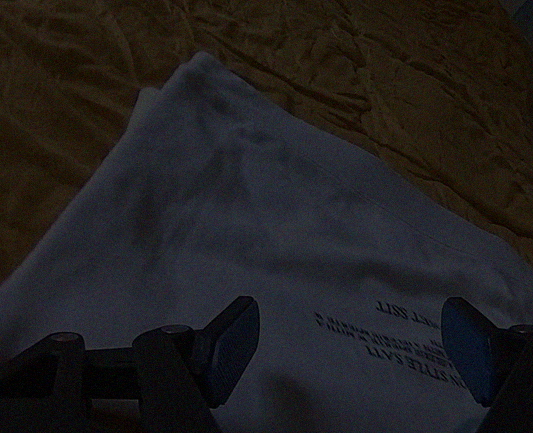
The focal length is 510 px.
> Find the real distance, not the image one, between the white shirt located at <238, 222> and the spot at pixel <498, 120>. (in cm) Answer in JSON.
{"value_cm": 92.0}
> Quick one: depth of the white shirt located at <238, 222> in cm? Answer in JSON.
{"value_cm": 26.4}
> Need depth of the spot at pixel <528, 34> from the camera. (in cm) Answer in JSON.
{"value_cm": 192.2}
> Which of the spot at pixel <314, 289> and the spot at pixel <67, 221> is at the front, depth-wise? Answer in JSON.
{"value": "spot at pixel <67, 221>"}
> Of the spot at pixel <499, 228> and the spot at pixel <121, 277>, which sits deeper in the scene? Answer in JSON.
{"value": "spot at pixel <499, 228>"}
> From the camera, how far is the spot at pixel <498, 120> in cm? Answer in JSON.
{"value_cm": 100.0}
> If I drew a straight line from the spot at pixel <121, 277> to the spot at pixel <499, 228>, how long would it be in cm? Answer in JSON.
{"value_cm": 49.4}
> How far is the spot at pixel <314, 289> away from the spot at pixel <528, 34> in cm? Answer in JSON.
{"value_cm": 217.1}
